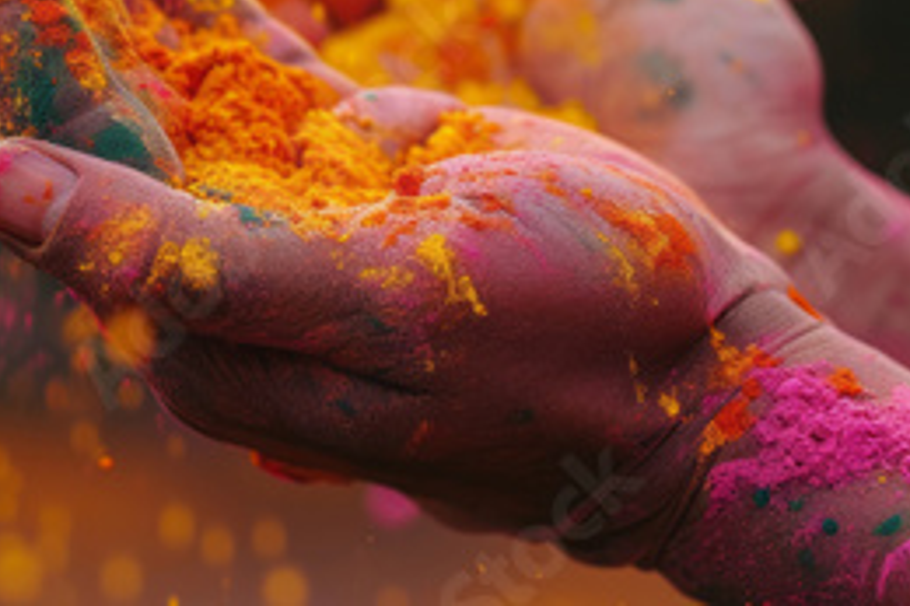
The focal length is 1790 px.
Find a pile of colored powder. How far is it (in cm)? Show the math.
Location: (281, 127)
Opposite edges: (141, 54), (491, 148)
Size in pixels = √((491 − 141)² + (148 − 54)²) = 362 px
Physical size ≈ 6.0 cm
Distance = focal length × physical size / size in pixels = 1790 × 6.0 / 362 = 29.7 cm
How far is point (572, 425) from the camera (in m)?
0.278
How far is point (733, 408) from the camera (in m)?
0.288
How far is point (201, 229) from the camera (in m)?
0.245
